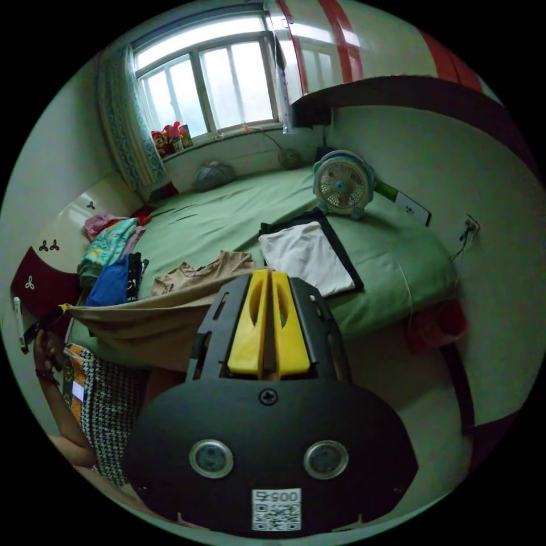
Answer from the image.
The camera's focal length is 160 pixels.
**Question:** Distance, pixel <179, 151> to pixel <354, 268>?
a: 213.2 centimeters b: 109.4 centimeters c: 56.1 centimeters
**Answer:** a

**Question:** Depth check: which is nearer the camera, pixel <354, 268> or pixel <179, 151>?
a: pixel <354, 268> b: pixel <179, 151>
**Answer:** a

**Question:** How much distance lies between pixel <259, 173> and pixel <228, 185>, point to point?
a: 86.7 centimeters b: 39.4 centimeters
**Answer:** b

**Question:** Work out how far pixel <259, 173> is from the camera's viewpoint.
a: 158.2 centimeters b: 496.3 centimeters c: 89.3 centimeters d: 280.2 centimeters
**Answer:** a

